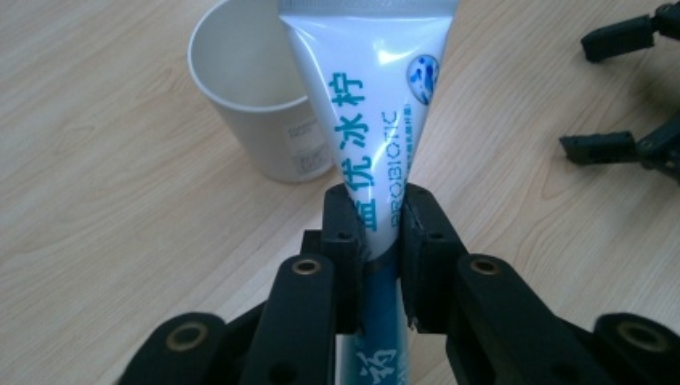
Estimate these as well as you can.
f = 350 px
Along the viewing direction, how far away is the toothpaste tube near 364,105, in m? 0.083 m.
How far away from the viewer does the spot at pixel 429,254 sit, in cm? About 7.8 cm.
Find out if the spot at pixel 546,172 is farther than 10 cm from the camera Yes
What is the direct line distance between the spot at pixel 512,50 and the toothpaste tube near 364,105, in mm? Around 257 mm.
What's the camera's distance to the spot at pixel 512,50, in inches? About 11.0 in.
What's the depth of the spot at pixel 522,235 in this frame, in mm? 228 mm, roughly.
